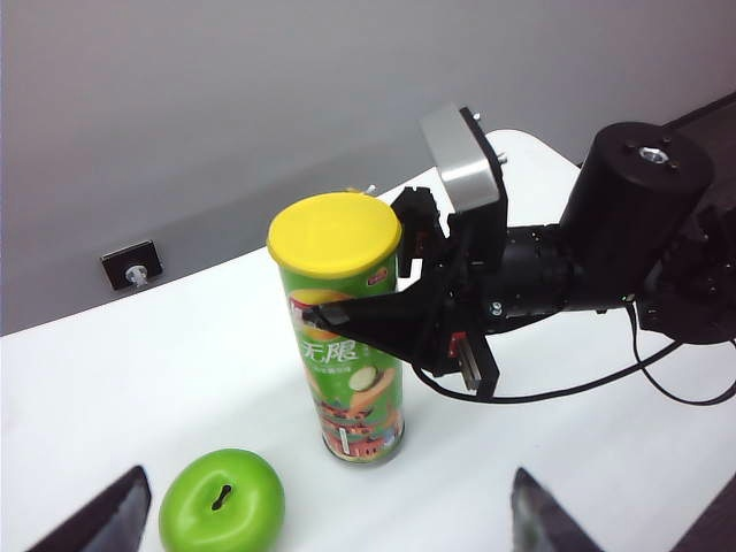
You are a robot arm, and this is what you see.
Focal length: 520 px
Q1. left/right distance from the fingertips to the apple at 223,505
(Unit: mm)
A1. left: 92

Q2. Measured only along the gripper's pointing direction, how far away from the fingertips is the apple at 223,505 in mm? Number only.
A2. 159

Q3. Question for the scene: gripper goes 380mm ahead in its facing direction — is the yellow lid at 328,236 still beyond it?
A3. no

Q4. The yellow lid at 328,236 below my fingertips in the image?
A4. no

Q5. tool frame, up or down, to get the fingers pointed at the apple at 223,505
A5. down

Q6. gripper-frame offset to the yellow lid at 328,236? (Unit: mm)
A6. left: 18; down: 33; forward: 183

